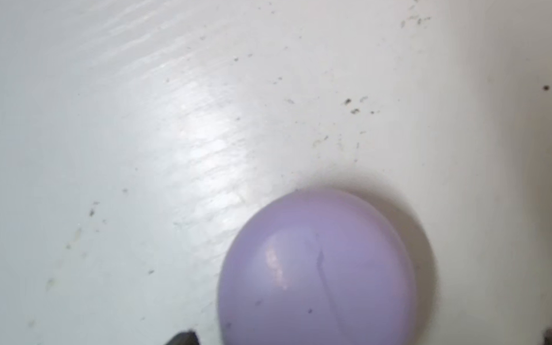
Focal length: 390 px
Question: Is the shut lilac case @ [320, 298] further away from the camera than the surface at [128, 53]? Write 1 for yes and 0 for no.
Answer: 0

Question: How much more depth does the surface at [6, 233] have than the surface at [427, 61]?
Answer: 3.4 centimetres

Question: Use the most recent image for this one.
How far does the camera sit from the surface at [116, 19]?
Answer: 12.5 centimetres

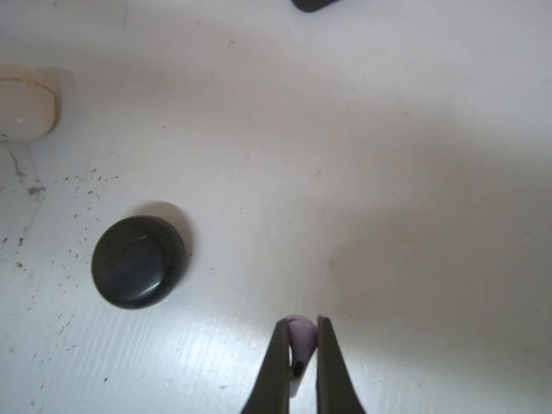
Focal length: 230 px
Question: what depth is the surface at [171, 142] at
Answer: 16.4 centimetres

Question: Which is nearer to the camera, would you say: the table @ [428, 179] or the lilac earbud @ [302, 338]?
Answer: the lilac earbud

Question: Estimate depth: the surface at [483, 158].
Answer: 13.5 centimetres

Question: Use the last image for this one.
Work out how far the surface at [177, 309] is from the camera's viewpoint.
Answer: 15.2 centimetres

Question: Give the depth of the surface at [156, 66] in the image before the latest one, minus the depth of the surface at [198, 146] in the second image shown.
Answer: -3.9 centimetres

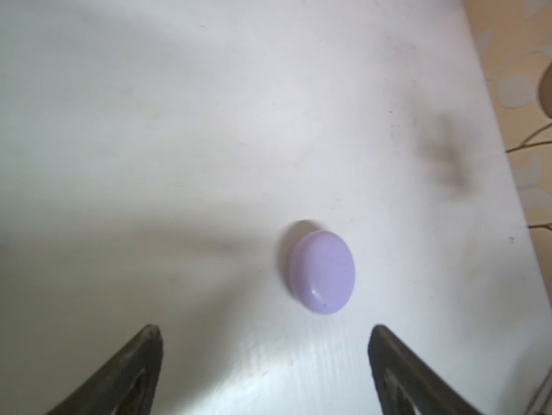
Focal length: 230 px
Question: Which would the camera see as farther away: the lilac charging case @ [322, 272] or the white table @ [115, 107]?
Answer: the lilac charging case

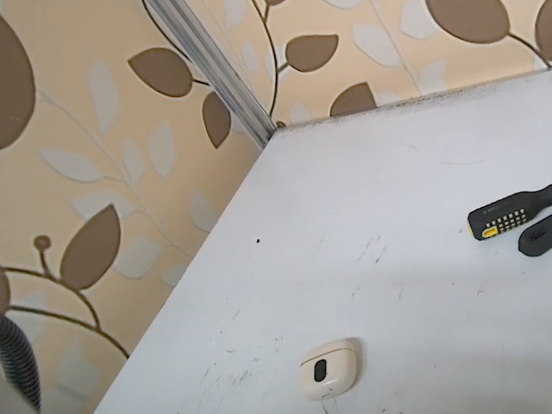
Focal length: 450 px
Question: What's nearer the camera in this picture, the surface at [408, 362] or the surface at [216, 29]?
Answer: the surface at [408, 362]

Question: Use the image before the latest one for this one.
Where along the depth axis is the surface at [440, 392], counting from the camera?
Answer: 6.5 centimetres

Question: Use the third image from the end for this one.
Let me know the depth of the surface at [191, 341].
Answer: 14.8 centimetres

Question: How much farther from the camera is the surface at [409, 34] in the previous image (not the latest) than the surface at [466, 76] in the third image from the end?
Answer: 16.0 centimetres

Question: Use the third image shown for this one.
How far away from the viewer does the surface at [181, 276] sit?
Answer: 11.7 centimetres

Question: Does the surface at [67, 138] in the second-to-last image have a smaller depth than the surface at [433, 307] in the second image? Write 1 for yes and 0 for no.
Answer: 1

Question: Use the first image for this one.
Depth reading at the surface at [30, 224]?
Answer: 13.4 centimetres

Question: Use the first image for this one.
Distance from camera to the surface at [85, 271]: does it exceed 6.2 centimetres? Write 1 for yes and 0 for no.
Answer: 1

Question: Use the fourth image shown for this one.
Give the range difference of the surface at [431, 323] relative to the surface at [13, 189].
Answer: -26.3 centimetres

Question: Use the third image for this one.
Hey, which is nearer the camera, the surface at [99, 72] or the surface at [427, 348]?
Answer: the surface at [99, 72]

